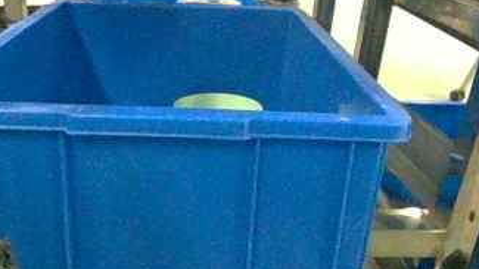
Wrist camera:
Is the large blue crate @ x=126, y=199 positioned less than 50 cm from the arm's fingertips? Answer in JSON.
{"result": true}
